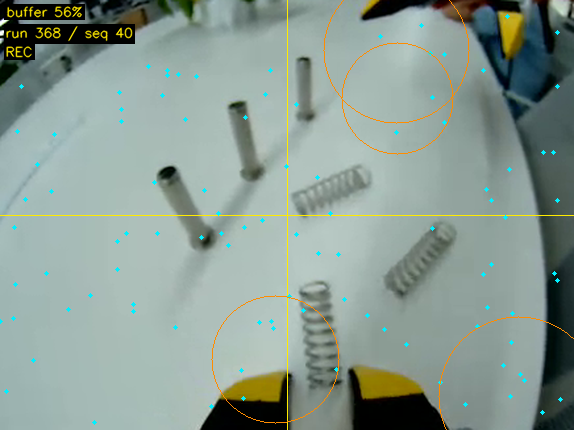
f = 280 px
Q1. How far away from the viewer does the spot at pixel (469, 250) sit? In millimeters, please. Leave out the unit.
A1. 146

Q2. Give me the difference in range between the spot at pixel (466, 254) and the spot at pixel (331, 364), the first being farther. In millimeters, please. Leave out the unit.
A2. 28

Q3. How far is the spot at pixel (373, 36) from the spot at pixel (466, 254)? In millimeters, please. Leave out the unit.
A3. 443

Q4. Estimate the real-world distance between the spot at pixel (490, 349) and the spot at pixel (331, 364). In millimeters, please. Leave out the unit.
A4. 89

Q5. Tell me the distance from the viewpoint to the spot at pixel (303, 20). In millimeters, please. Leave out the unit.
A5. 504

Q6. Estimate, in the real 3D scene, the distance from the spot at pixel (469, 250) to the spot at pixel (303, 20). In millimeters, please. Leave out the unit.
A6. 581

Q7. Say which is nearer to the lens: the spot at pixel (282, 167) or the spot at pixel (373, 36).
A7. spot at pixel (282, 167)

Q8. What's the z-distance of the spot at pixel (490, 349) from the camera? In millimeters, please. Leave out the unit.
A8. 107

